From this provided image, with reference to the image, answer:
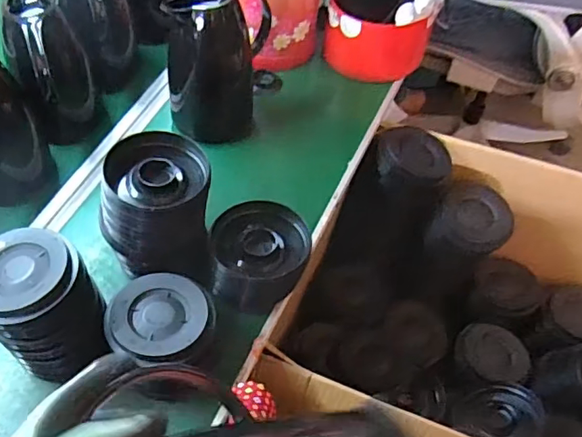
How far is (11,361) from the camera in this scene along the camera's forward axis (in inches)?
22.85

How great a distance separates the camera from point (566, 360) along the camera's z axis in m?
0.923

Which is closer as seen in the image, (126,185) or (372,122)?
(126,185)

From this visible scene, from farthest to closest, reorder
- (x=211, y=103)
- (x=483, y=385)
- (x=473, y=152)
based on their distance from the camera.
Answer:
(x=473, y=152) > (x=483, y=385) > (x=211, y=103)

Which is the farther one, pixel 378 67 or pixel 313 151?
pixel 378 67

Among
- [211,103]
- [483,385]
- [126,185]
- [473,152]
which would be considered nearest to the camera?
[126,185]

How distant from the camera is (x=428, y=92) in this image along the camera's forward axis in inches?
77.56

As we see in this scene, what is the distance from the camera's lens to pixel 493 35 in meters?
1.431

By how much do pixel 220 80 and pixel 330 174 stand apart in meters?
0.212

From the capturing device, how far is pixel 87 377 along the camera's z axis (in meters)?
0.276

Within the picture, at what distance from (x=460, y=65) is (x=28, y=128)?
1119mm

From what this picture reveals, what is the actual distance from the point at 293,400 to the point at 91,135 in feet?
1.765

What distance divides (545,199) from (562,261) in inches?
5.23

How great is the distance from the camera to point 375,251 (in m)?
0.986

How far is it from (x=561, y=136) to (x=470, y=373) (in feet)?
4.220

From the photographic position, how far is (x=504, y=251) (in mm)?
1147

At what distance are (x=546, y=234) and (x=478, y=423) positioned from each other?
39.0 centimetres

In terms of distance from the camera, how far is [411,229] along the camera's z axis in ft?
3.134

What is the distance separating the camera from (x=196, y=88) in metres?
0.801

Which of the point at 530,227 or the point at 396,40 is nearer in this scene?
the point at 396,40

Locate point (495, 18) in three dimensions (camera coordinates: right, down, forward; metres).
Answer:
(0.454, -0.446, 1.405)

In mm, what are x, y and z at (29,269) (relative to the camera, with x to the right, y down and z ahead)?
(-277, 52, 526)

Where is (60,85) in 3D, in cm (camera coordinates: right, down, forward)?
(-34.9, -20.0, 79.2)
